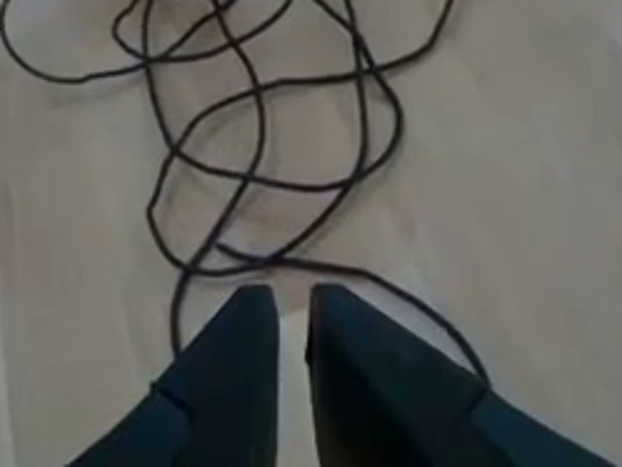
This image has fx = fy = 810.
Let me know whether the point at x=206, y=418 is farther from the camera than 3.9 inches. no
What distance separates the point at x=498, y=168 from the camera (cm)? That's 24.8 centimeters.
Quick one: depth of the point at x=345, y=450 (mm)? The depth is 89 millimeters.
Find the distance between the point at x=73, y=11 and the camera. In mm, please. About 335 millimeters from the camera.
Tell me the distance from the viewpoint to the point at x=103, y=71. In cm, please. 31.0 centimeters from the camera.
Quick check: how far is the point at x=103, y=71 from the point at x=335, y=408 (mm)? Around 248 millimeters, point to point.
